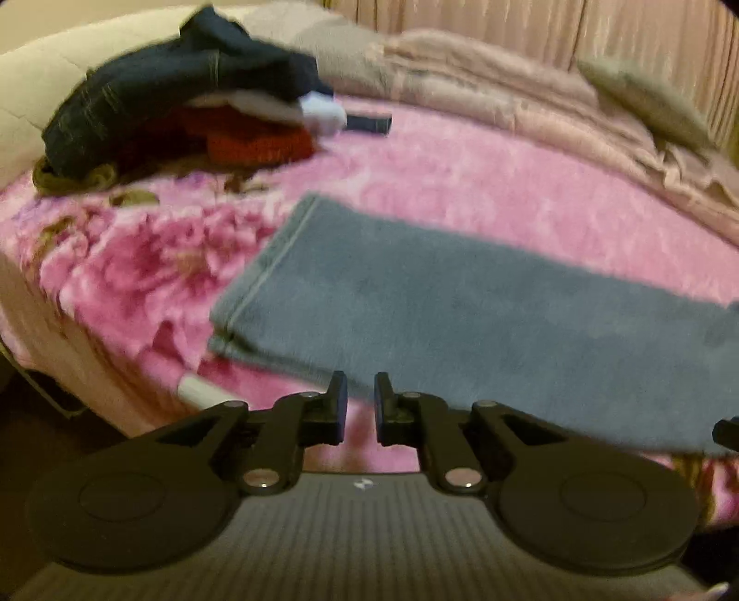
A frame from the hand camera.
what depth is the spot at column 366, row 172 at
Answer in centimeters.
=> Around 39.9 cm
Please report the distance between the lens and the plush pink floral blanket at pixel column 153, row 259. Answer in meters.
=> Around 0.245 m
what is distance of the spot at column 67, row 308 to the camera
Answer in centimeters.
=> Around 20.1 cm
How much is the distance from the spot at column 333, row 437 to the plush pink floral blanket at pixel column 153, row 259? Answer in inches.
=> Around 9.2 in
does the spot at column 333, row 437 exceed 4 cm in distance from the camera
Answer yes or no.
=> Yes
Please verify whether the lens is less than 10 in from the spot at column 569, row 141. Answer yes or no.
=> No
